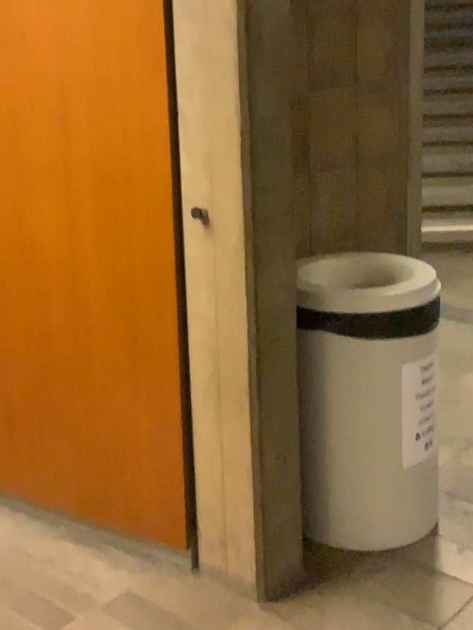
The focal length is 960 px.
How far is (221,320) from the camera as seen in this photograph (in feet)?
7.70

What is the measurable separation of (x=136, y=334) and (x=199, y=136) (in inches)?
22.6

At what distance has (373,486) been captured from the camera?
267 centimetres

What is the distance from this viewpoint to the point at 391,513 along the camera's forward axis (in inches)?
107

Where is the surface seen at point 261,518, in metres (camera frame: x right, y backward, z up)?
(0.06, -2.49, -0.51)

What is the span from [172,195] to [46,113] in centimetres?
43

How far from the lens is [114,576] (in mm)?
2619

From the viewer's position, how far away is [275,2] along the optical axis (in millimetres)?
2144

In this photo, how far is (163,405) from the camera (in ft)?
8.28

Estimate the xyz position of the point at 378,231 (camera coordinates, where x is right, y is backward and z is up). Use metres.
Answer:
(0.48, -3.25, 0.28)

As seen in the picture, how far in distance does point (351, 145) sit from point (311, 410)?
96 centimetres

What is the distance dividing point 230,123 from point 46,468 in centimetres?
124

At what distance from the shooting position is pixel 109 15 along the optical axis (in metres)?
2.29

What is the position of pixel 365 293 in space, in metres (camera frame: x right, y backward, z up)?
(0.34, -2.55, 0.06)

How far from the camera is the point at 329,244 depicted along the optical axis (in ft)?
10.3

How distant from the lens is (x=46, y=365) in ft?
8.93
